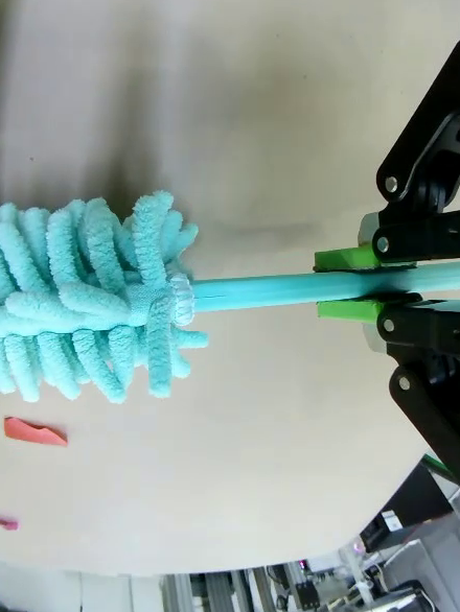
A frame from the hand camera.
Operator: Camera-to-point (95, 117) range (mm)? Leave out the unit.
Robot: 155
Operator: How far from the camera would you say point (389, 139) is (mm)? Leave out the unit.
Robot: 187
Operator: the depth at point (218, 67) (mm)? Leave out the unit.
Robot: 155
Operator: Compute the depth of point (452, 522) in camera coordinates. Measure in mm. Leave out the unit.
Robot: 2931
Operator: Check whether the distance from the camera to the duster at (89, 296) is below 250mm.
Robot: Yep
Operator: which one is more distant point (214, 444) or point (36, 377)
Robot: point (214, 444)
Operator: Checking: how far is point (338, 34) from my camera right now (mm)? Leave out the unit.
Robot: 153
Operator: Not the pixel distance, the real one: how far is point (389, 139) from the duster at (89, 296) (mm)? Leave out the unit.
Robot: 179
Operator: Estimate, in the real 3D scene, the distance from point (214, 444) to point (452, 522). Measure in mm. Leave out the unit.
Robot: 4065
